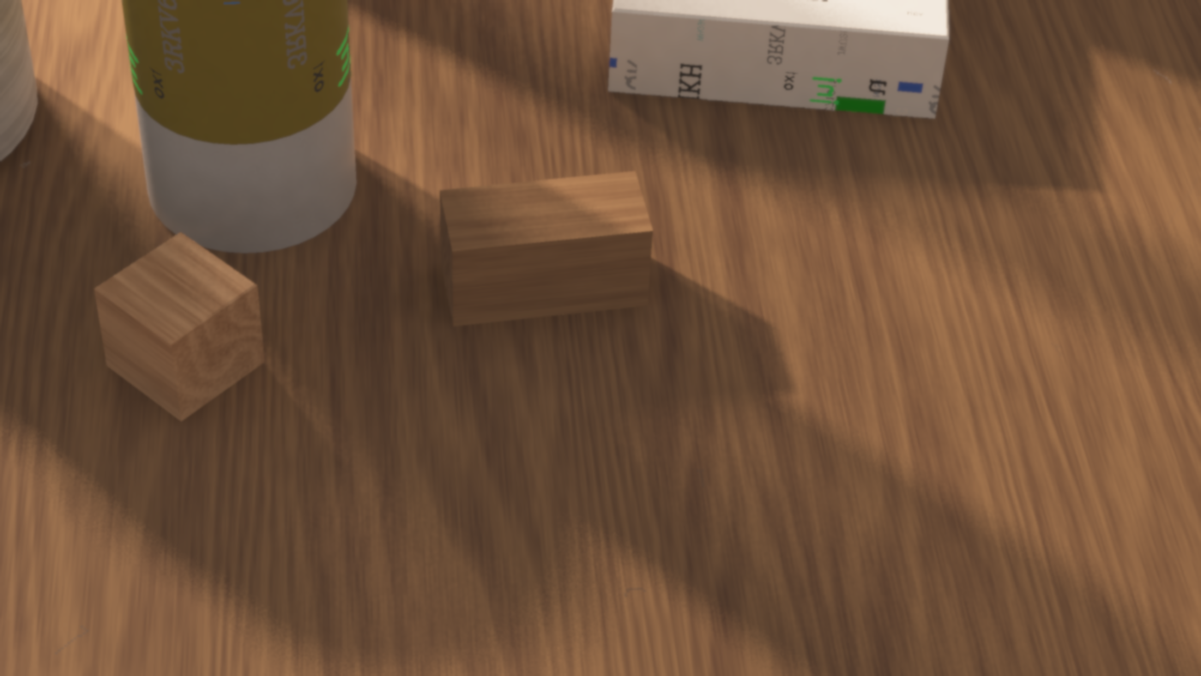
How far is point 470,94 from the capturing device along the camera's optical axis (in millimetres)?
711

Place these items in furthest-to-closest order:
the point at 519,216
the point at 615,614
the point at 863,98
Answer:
1. the point at 863,98
2. the point at 519,216
3. the point at 615,614

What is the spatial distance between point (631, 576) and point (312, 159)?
15.2cm

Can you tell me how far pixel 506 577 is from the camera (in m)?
0.580

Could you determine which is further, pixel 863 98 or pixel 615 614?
pixel 863 98

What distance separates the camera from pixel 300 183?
647mm

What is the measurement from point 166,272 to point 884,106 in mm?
228

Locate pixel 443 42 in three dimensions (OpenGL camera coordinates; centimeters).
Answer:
(-4.9, 9.2, -72.8)

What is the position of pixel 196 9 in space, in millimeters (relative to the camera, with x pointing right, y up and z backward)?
(-103, 84, -598)

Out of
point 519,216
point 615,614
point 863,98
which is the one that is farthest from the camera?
point 863,98

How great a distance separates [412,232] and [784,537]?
0.148m

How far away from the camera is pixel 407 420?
616 millimetres

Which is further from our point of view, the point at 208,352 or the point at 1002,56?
the point at 1002,56

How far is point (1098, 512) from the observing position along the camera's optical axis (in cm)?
60.2

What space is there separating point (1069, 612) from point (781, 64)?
0.663 ft

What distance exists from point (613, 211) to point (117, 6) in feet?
0.648

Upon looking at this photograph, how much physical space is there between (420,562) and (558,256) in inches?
3.80

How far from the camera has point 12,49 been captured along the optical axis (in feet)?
2.169

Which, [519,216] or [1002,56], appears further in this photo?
[1002,56]

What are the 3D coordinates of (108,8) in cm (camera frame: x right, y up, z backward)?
(-15.4, 10.3, -73.4)

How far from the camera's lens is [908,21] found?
692 millimetres

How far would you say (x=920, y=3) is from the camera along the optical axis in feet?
2.293

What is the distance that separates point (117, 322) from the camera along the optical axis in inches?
23.89
